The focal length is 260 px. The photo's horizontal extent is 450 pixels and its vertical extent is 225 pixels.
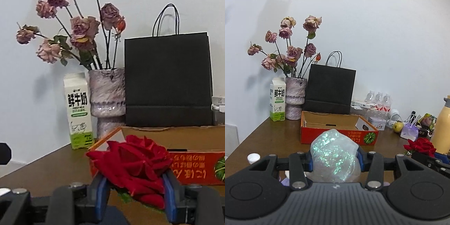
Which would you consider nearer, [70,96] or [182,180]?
[182,180]

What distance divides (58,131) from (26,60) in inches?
13.40

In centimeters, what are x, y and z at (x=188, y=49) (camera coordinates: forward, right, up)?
(68.7, 20.7, 17.3)

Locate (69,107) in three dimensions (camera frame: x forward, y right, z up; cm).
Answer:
(81.5, -13.5, 1.6)

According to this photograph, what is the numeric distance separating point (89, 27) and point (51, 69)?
15.05 inches

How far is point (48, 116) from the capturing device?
108.5 centimetres

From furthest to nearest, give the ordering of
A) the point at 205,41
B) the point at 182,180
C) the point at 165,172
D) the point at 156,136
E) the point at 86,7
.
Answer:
the point at 86,7 → the point at 156,136 → the point at 205,41 → the point at 182,180 → the point at 165,172

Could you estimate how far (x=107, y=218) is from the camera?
353mm

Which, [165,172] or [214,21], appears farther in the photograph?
[214,21]

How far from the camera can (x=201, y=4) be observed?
0.754 meters

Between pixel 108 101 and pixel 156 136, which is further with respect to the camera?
pixel 108 101

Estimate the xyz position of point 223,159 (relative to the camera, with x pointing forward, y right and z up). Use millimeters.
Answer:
(466, 211, -91)

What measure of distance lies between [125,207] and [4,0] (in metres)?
1.116

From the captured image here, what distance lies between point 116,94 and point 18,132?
0.609 m

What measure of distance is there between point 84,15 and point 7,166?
82.6 centimetres

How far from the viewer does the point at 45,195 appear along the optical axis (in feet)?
1.678

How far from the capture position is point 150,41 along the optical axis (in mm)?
739

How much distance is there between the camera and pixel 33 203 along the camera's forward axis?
0.310 feet

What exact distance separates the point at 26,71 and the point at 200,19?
0.745 metres

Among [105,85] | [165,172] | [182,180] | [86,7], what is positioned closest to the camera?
[165,172]

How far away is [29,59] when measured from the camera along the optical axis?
1085 millimetres

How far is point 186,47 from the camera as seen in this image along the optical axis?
0.689m

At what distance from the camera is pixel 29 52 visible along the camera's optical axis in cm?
107.9
